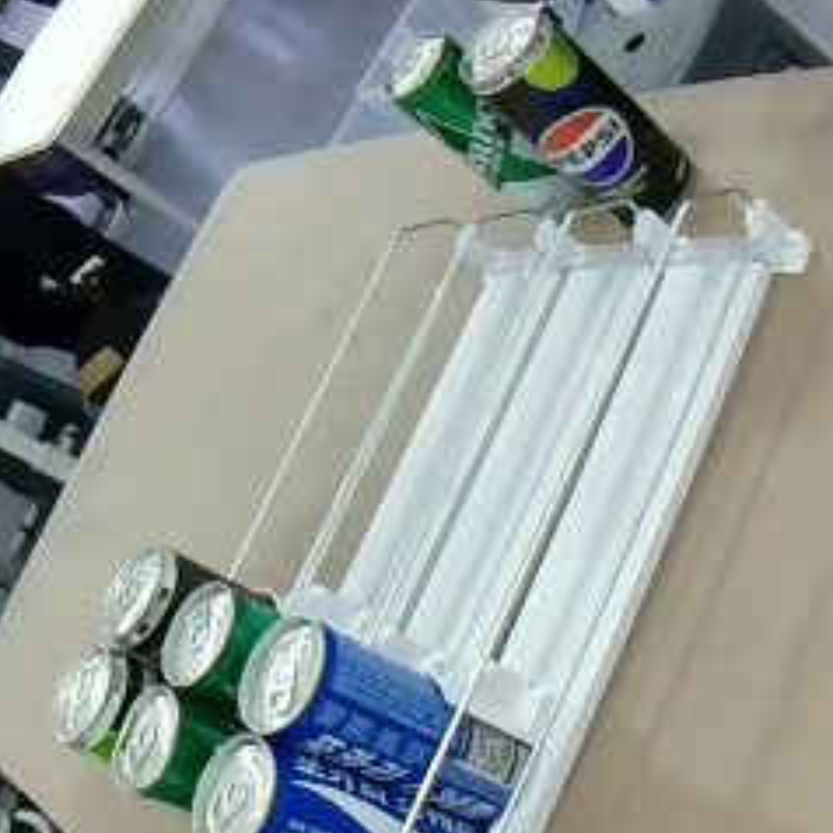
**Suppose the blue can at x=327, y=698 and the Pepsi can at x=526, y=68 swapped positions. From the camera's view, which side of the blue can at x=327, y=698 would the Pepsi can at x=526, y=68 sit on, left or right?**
left

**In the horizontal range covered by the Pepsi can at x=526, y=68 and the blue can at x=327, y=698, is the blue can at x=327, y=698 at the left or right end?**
left

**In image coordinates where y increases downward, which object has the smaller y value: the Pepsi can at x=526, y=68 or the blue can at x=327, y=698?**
the Pepsi can

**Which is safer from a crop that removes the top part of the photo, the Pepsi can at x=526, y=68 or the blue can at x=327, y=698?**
the blue can

